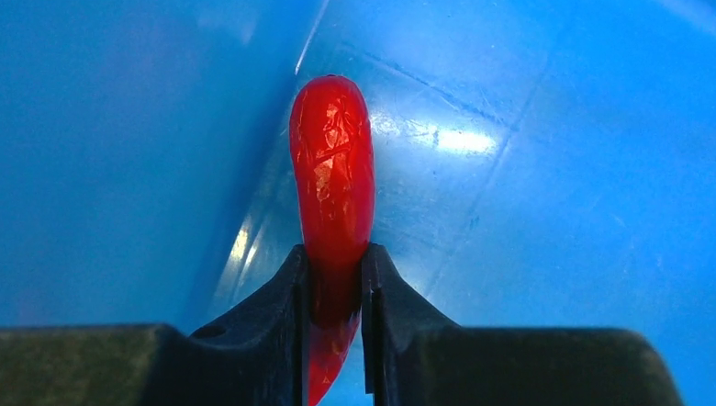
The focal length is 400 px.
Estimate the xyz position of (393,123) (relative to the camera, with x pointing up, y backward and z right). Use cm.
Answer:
(2.9, -14.4, 1.3)

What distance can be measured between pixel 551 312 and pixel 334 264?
108 millimetres

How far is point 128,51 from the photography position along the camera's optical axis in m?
0.130

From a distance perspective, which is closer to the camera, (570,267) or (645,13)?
(645,13)

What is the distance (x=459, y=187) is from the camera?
0.153m

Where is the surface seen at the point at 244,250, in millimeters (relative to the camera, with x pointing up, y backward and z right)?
(-18, -153, -43)

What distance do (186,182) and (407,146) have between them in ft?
0.267

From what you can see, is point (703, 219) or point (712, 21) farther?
point (703, 219)

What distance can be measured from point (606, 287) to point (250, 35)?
17.6 cm

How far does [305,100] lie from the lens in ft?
0.386

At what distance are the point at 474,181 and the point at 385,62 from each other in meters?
0.056

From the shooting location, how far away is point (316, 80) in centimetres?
12.0

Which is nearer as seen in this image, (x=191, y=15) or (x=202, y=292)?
(x=191, y=15)

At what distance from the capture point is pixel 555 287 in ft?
0.555

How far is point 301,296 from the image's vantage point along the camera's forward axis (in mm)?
93

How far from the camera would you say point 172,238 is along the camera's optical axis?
0.149 m

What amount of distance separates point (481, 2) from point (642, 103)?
74 mm

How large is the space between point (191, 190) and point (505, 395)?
13.7 cm

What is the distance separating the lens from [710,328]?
18.3 cm

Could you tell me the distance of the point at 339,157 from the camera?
4.52 inches

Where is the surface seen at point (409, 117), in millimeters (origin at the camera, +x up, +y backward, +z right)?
(31, -144, 19)
